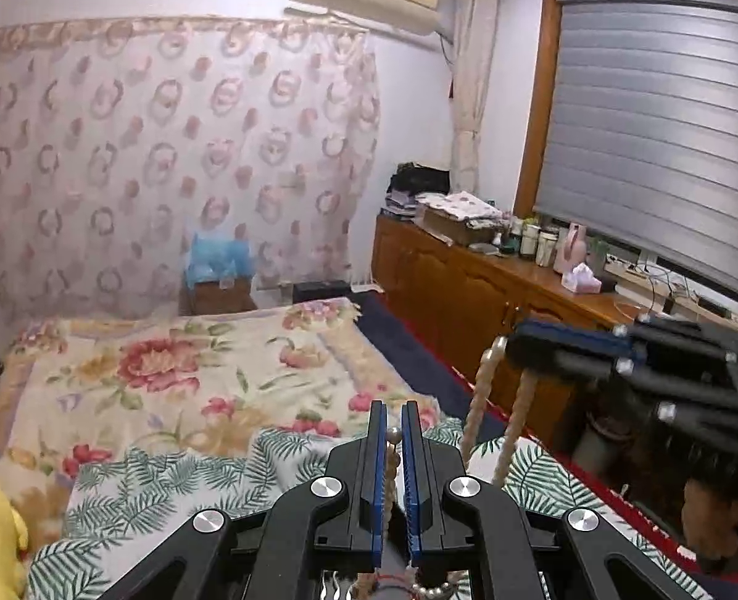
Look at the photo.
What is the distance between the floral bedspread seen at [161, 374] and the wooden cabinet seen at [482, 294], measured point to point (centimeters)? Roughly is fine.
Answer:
135 cm
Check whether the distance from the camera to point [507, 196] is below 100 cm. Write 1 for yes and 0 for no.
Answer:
0
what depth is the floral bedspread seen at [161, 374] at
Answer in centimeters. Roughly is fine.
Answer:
98 cm
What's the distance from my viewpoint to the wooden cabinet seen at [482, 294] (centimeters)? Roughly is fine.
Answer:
168 cm
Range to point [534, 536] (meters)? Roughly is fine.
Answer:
0.06 m
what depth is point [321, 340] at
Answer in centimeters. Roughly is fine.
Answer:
131 cm
